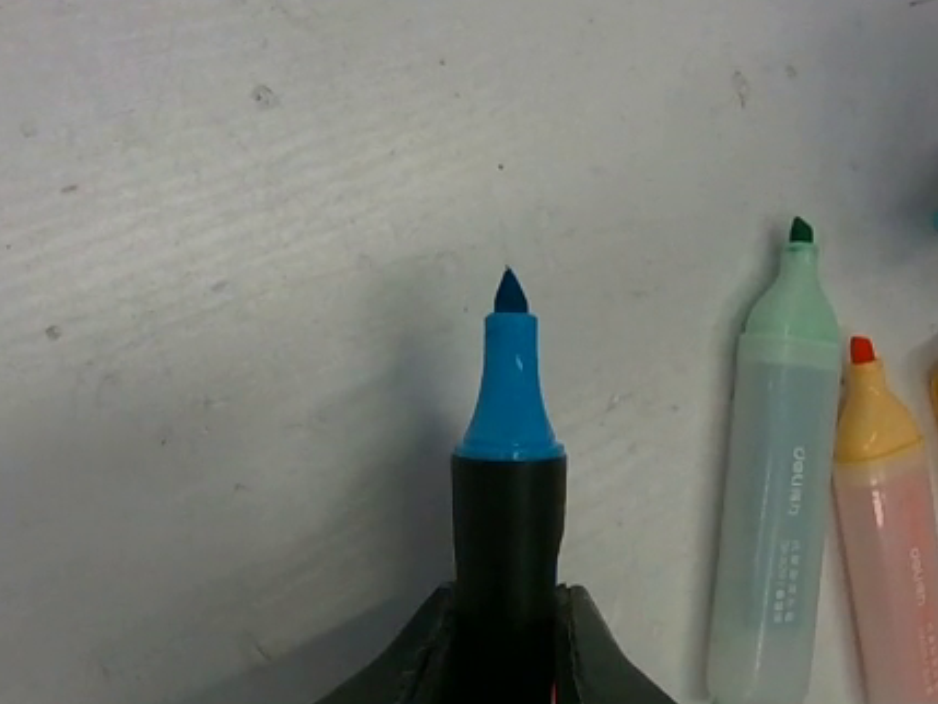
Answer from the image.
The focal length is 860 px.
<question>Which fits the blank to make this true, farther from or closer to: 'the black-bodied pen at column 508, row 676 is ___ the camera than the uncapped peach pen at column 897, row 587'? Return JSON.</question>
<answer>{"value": "closer to"}</answer>
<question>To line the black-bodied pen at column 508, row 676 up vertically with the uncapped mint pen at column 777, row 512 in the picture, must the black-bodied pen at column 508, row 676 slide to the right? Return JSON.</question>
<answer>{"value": "yes"}</answer>
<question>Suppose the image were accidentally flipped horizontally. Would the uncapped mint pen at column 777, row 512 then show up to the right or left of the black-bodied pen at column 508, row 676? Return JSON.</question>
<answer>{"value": "left"}</answer>
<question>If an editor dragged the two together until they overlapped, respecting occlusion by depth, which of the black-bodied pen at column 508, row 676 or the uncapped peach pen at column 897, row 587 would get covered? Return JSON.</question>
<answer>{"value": "the uncapped peach pen"}</answer>
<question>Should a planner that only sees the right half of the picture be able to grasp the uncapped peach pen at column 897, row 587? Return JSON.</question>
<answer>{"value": "yes"}</answer>
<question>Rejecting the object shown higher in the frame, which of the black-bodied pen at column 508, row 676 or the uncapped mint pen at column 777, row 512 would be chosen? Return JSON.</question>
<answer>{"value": "the black-bodied pen"}</answer>
